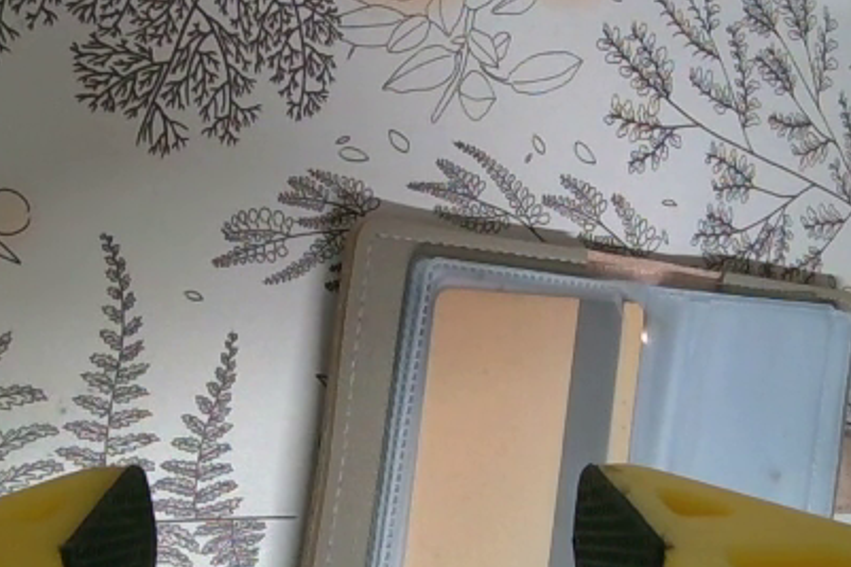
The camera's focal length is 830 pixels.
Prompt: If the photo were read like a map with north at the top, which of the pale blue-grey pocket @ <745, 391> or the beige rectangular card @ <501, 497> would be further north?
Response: The pale blue-grey pocket.

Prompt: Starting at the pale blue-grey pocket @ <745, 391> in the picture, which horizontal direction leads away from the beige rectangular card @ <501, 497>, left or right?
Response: Right.

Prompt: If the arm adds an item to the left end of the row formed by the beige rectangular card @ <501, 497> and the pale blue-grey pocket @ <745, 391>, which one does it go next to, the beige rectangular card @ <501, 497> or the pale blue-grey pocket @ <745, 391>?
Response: The beige rectangular card.

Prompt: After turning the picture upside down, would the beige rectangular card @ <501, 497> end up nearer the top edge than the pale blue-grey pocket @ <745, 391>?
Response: Yes.

